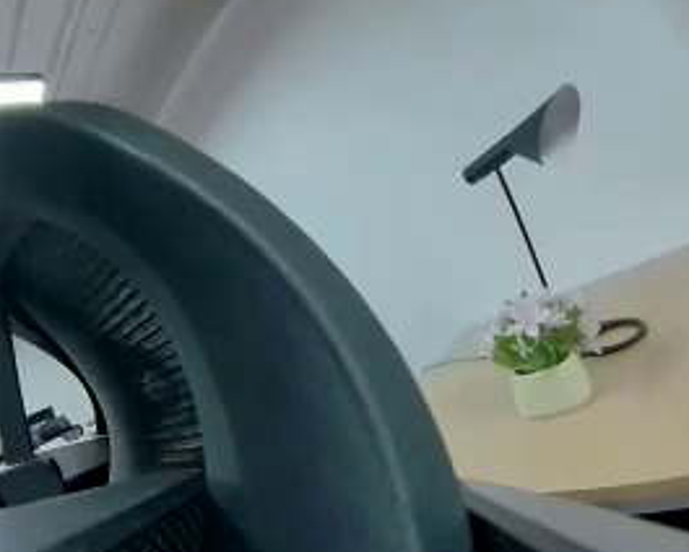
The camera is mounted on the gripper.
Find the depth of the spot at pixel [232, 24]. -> Around 5.7 ft.
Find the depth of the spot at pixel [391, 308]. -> Around 5.4 ft.
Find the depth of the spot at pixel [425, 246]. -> Around 4.9 ft.
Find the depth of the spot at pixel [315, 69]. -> Around 5.1 ft.
